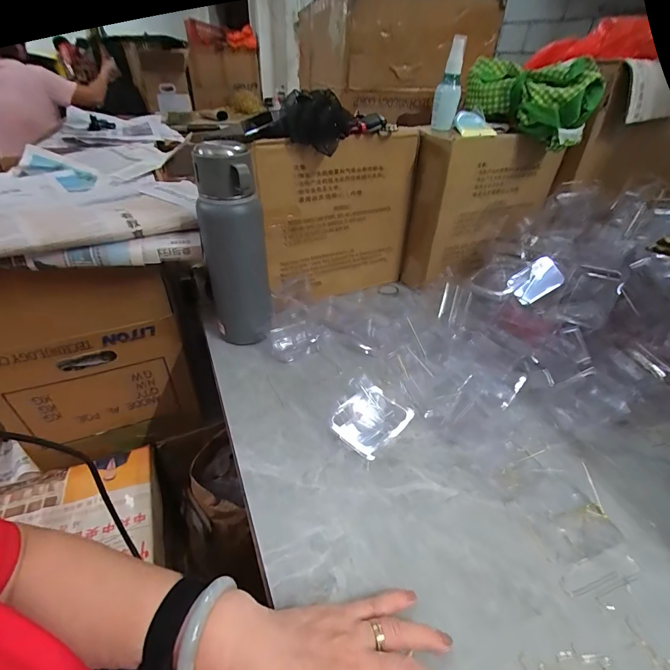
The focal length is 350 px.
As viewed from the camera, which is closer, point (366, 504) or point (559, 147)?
point (366, 504)

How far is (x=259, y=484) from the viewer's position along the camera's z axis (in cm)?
37.9

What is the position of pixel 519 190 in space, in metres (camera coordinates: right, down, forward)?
(0.342, -0.267, 0.656)

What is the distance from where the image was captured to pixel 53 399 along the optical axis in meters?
0.643

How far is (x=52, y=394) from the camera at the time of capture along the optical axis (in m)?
0.638

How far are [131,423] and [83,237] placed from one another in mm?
444

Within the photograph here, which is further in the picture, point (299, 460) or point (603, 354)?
point (603, 354)

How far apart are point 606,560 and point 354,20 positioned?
838mm

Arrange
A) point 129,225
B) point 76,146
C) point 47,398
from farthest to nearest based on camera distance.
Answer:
point 76,146, point 47,398, point 129,225

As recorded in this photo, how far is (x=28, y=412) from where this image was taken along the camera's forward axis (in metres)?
0.640

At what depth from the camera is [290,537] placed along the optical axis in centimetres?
33.6

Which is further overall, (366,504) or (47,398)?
(47,398)

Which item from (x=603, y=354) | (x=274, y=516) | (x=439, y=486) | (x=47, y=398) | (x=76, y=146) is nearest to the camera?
(x=274, y=516)

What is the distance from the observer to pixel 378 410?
0.447 metres

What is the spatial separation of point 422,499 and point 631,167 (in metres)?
0.714

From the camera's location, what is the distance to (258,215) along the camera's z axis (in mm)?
457

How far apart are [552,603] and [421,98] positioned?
853mm

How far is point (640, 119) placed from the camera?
594mm

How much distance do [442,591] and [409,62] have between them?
862mm

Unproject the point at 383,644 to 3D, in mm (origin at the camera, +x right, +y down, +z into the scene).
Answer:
(35, 223, 256)

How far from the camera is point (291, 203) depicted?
55.4cm

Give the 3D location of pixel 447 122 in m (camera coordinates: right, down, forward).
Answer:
(0.188, -0.354, 0.592)

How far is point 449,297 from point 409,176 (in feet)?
0.781
